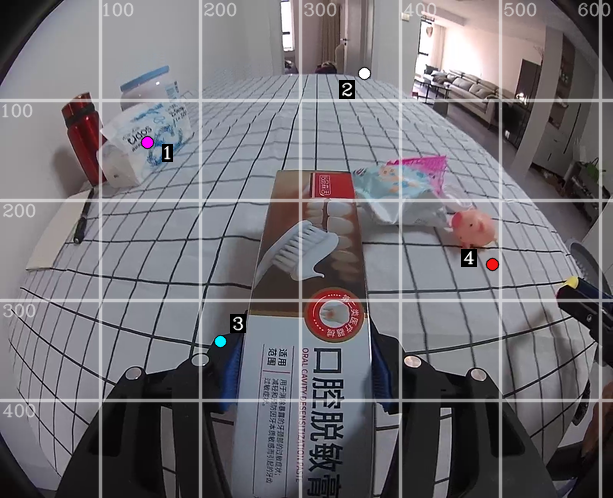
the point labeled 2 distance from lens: 168.1 cm
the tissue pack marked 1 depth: 25.5 cm
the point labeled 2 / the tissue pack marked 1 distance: 225.8 cm
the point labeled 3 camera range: 8.8 cm
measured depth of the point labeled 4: 17.3 cm
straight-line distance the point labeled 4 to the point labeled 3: 23.1 cm
